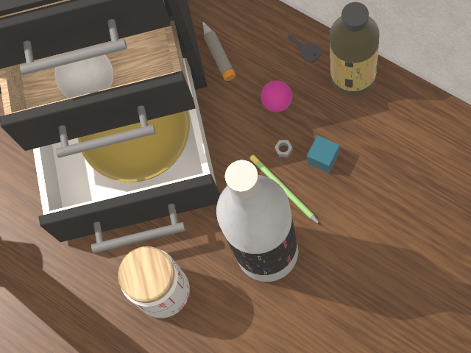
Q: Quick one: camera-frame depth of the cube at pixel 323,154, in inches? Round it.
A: The camera is separated from the cube at pixel 323,154 by 44 in.
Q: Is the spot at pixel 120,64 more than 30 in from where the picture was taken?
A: yep
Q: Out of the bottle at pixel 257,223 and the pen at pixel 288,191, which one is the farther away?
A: Between the bottle at pixel 257,223 and the pen at pixel 288,191, the greater distance from the camera belongs to the pen.
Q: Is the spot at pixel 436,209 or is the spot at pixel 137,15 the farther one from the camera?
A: Between the spot at pixel 436,209 and the spot at pixel 137,15, the greater distance from the camera belongs to the spot at pixel 436,209.
